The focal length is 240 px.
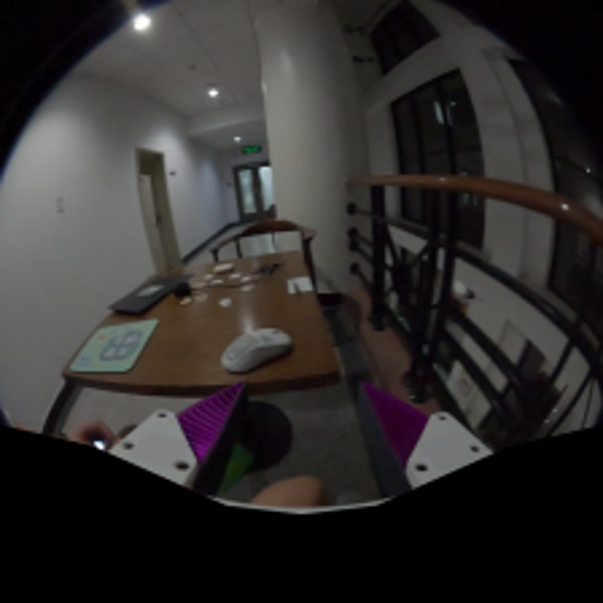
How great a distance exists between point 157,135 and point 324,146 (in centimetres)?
310.6

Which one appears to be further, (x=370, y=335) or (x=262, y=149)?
(x=262, y=149)

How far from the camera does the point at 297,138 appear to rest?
1.469 meters

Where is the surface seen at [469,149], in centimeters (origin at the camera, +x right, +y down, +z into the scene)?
(318.3, -286.9, 280.3)

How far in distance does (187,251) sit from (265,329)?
4.400 meters

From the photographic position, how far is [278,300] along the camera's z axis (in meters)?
0.591

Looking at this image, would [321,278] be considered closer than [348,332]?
No

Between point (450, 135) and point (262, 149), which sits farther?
point (262, 149)

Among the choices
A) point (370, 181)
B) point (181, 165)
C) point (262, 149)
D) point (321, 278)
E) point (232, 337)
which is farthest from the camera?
point (262, 149)

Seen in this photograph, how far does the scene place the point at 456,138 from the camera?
299.9 cm

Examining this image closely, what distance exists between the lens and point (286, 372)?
35.9cm

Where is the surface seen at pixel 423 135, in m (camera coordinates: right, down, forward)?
(2.884, -3.892, 3.927)

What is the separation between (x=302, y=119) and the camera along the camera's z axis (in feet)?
4.497

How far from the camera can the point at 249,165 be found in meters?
6.234

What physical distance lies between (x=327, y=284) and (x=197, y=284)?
1.295 meters

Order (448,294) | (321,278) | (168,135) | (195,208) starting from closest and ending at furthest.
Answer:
(448,294) < (321,278) < (168,135) < (195,208)

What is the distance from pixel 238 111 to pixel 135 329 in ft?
16.284

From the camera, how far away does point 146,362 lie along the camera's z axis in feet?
1.292

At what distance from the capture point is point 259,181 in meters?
6.504

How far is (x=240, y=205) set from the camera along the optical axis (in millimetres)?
6784

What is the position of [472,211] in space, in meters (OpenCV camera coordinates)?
(3.144, -1.648, 3.239)

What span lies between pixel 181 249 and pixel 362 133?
360.7 centimetres

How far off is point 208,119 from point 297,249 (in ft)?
13.195
